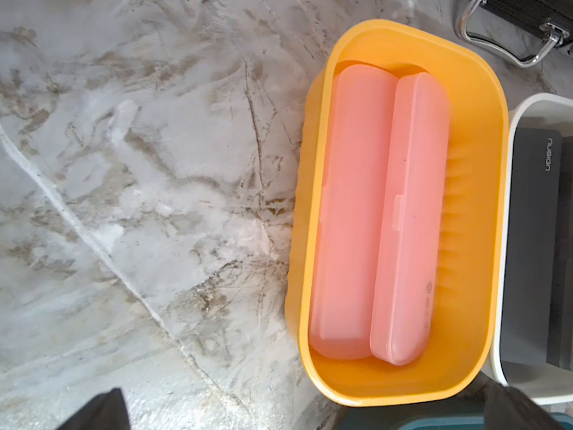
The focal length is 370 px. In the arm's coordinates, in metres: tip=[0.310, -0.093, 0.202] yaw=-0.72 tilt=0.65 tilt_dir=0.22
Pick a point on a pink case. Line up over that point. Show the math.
Pink case: at (410, 201)
Where the gripper would land: (200, 283)
Error right in the picture ≈ 0.151 m
Error up in the picture ≈ 0.055 m
Picture right, in the arm's axes = (cos(yaw), sin(yaw)) = (cos(-0.72), sin(-0.72)) = (0.752, -0.659)
Picture up, in the arm's axes = (-sin(yaw), cos(yaw)) = (0.659, 0.752)
Move = error right × picture right + error up × picture up = 0.151 × (0.752, -0.659) + 0.055 × (0.659, 0.752) = (0.150, -0.058) m
New position = tip + move = (0.310, -0.093) + (0.150, -0.058) = (0.460, -0.151) m
Length of the move = √(0.150² + (-0.058)²) = 0.161 m
Lined up to begin with (within 0.02 m)? 0.161 ≥ 0.02, so no
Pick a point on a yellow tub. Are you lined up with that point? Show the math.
Yellow tub: at (385, 44)
Where the gripper would land: (200, 283)
Error right in the picture ≈ 0.121 m
Error up in the picture ≈ 0.162 m
Picture right, in the arm's axes = (cos(yaw), sin(yaw)) = (cos(-0.72), sin(-0.72)) = (0.752, -0.659)
Picture up, in the arm's axes = (-sin(yaw), cos(yaw)) = (0.659, 0.752)
Move = error right × picture right + error up × picture up = 0.121 × (0.752, -0.659) + 0.162 × (0.659, 0.752) = (0.198, 0.042) m
New position = tip + move = (0.310, -0.093) + (0.198, 0.042) = (0.508, -0.051) m
Length of the move = √(0.198² + 0.042²) = 0.202 m
Lined up (within 0.02 m)? 0.202 ≥ 0.02, so no
